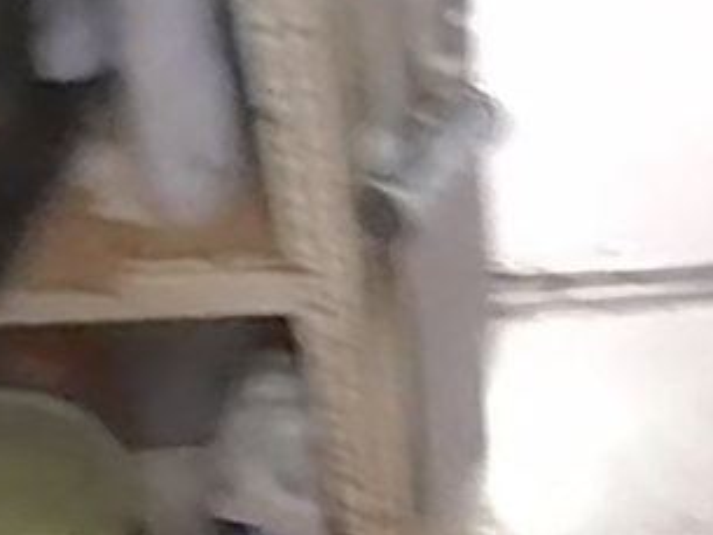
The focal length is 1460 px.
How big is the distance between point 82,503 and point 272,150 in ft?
1.992

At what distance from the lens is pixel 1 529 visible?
4.992 feet

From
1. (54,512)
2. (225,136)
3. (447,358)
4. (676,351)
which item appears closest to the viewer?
(225,136)

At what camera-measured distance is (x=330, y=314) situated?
4.012 ft

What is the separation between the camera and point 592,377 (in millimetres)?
1750

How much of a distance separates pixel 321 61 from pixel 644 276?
906 millimetres

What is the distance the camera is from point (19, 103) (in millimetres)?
1251

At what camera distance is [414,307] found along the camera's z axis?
1254 mm

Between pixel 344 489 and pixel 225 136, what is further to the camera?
pixel 344 489

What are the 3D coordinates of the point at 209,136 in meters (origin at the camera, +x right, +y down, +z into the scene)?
(-0.114, -0.104, 1.182)

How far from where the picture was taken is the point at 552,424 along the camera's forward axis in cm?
172.9

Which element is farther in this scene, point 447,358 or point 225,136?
point 447,358

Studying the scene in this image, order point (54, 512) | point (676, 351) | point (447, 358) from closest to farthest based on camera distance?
point (447, 358) < point (54, 512) < point (676, 351)

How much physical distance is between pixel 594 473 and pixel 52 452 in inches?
23.50

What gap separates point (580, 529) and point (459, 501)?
0.200m

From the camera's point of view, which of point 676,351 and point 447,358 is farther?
point 676,351

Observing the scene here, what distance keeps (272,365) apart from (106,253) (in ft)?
0.818

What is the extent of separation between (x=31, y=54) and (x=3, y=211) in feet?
0.544

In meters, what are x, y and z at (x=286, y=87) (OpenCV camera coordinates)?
(-0.048, -0.126, 1.039)

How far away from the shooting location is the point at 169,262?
4.078 feet

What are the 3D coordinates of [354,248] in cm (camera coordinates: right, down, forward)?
(-0.1, -1.5, 116.7)

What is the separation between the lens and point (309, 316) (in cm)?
122.1

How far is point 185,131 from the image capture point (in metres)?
1.185
